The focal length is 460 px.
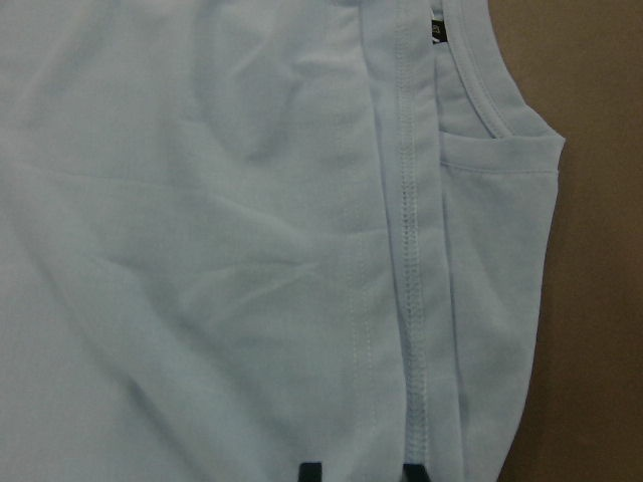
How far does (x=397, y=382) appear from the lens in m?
0.19

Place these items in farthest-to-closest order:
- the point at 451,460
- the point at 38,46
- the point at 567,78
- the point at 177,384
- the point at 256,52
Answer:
the point at 38,46, the point at 256,52, the point at 567,78, the point at 177,384, the point at 451,460

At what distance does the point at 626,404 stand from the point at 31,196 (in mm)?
301

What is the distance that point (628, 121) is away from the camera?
0.743 ft

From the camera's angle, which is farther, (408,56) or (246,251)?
(408,56)

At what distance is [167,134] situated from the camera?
25.9 cm

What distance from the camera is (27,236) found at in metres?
0.24

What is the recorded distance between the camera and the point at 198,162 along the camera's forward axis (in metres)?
0.25

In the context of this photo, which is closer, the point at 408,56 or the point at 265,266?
the point at 265,266

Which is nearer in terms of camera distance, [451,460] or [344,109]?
[451,460]

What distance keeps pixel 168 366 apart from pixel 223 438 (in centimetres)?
4.1

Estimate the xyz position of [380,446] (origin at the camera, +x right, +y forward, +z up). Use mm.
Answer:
(23, 185, -83)

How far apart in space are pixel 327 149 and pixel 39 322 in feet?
0.54

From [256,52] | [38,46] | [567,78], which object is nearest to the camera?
[567,78]

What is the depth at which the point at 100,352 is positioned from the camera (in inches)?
8.48

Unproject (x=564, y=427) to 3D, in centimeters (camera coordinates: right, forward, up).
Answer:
(9.4, 18.0, -7.3)

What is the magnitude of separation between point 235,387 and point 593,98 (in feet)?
0.73

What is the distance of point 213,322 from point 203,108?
0.12m

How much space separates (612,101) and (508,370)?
0.15m

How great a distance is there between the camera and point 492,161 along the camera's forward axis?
225mm

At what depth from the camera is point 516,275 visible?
20.4 centimetres

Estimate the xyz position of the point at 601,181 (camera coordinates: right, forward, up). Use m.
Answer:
(0.130, 0.217, 0.027)

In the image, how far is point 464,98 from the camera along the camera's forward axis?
242 mm
